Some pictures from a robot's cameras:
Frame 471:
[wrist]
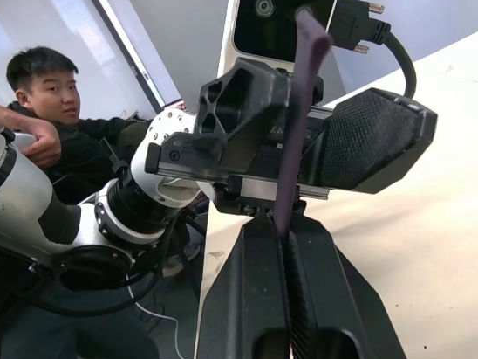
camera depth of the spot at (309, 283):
6.4cm
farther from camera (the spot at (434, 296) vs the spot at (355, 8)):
the spot at (434, 296)
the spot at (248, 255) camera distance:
7.0cm
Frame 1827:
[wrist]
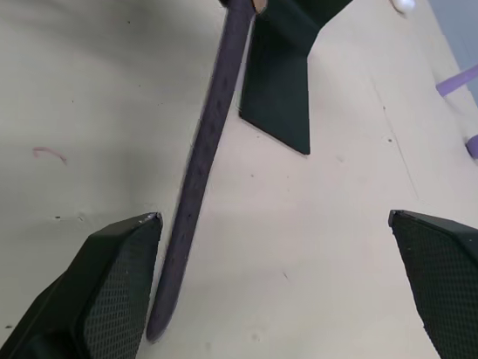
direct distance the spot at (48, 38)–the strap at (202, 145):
8.3cm
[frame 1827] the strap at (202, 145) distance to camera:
11.0cm
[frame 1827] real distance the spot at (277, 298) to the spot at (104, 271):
11.1cm
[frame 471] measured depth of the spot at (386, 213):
31.1cm
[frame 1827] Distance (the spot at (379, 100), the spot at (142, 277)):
31.1cm
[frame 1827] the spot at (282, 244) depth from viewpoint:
17.5cm
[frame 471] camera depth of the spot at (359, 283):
6.9cm
